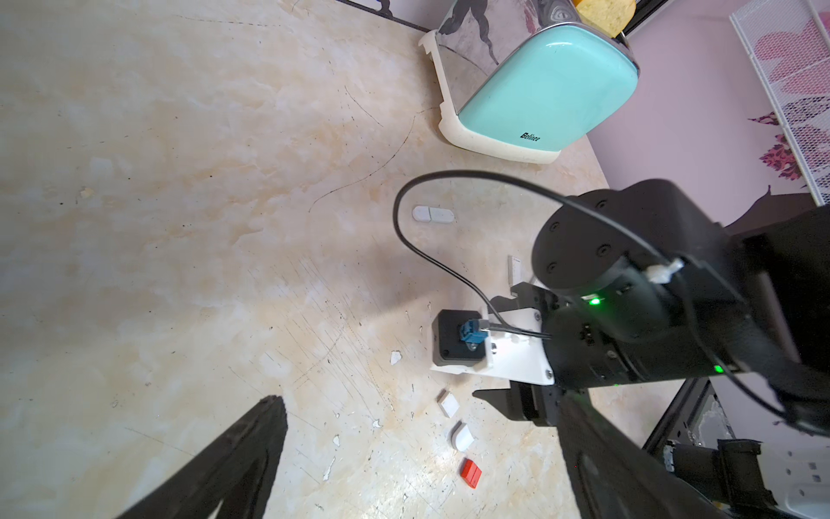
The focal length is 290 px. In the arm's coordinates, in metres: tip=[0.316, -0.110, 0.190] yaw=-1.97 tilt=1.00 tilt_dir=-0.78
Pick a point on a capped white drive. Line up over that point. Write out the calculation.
Capped white drive: pixel (433, 214)
Where the gripper would land: (308, 399)
Offset right in the image ≈ 0.120 m
Offset up in the image ≈ 0.192 m
Image right, in the arm's axes = (cos(yaw), sin(yaw)) = (cos(-1.97), sin(-1.97)) = (-0.389, -0.921)
Image up, in the arm's axes = (-sin(yaw), cos(yaw)) = (0.921, -0.389)
Move = offset right × image right + offset up × image up = 0.120 × (-0.389, -0.921) + 0.192 × (0.921, -0.389) = (0.130, -0.185) m
New position = tip + move = (0.316, -0.110) + (0.130, -0.185) = (0.446, -0.295) m
Distance to move = √(0.130² + (-0.185)²) = 0.226 m
Lined up before moving (within 0.02 m)? 0.226 ≥ 0.02, so no
